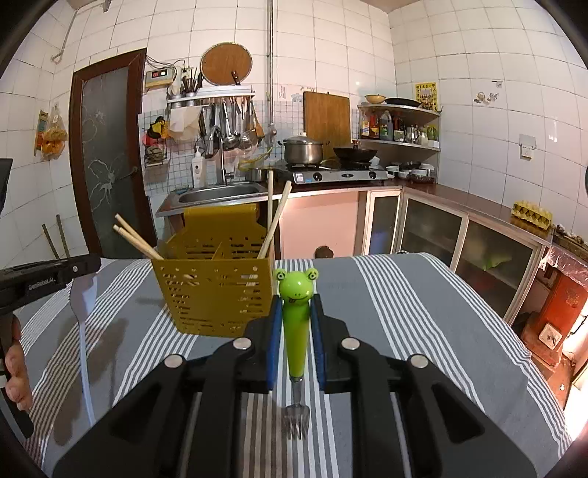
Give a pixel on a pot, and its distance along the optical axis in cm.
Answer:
(x=303, y=151), 128 centimeters
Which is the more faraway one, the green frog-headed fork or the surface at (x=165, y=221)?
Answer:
the surface at (x=165, y=221)
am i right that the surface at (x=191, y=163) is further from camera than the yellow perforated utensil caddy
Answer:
yes
